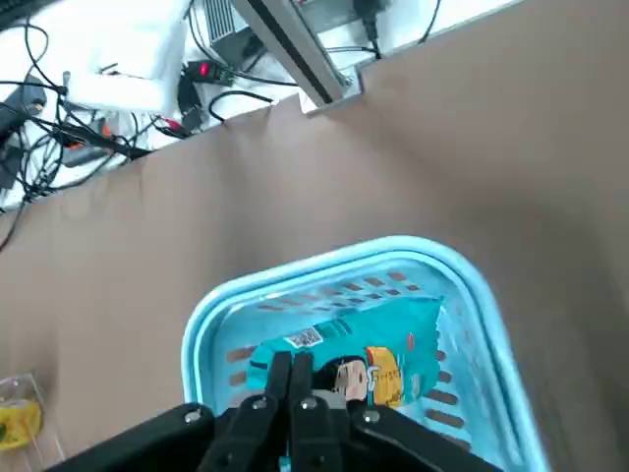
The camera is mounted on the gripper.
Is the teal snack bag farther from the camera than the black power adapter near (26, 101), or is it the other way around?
The black power adapter
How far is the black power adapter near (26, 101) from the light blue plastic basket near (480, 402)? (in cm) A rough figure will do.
86 centimetres
